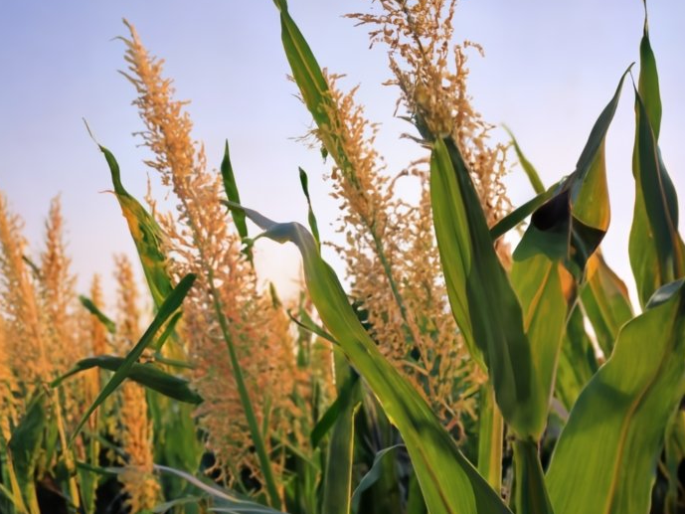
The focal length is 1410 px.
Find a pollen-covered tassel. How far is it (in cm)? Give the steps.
Position in the image: (218, 293)
Edge pixels: (128, 25), (274, 501)
Size in the image = sqrt((274 - 128)^2 + (501 - 25)^2) = 498 px
Physical size: about 42.2 cm
Depth = focal length * physical size / size in the image = 1410 * 42.2 / 498 = 119.5 cm
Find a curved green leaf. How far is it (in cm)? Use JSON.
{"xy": [445, 495], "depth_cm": 105.1}
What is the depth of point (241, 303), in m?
1.188
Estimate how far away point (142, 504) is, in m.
1.493
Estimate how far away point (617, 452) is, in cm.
104.5
